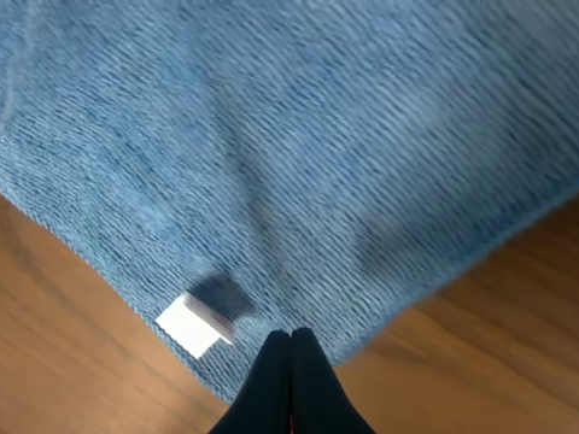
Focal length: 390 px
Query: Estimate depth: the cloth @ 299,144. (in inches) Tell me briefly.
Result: Its depth is about 4.4 inches.
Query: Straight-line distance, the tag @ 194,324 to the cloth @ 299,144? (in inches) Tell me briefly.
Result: roughly 3.0 inches
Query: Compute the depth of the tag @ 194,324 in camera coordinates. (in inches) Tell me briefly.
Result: It's about 5.5 inches away.
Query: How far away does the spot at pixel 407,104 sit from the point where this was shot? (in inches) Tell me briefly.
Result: Around 4.0 inches.
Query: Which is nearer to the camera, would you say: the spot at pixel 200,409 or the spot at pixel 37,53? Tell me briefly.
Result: The spot at pixel 37,53, I think.
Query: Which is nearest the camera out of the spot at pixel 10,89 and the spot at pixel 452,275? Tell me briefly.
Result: Should be the spot at pixel 452,275.
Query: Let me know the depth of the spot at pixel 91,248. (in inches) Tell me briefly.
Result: About 5.8 inches from the camera.
